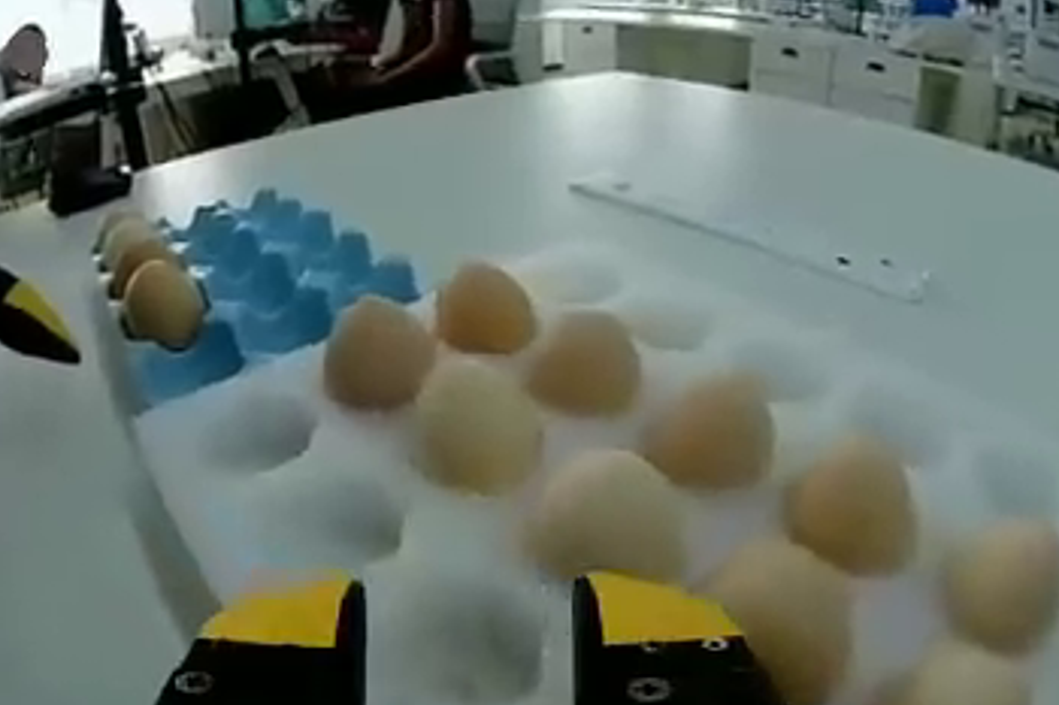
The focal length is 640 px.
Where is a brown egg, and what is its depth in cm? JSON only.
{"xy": [488, 319], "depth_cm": 24.3}
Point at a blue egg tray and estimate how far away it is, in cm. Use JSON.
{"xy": [279, 267], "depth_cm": 32.0}
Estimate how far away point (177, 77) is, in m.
2.041
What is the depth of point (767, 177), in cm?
53.5
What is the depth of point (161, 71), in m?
2.304
